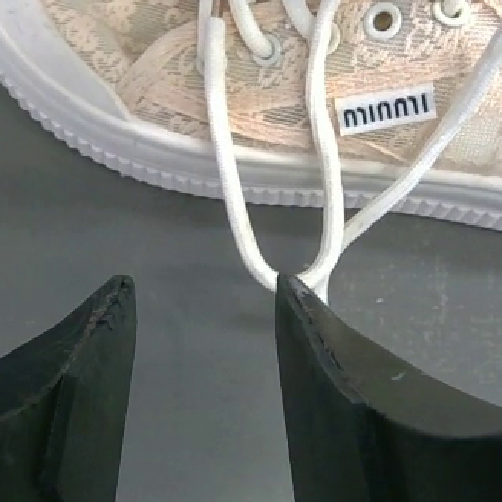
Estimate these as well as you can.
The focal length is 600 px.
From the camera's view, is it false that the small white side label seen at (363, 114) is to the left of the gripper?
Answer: Yes
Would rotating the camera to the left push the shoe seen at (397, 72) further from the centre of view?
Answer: Yes
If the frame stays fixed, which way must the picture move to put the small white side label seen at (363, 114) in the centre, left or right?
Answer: Left
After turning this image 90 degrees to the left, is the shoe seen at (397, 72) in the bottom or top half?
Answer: Top
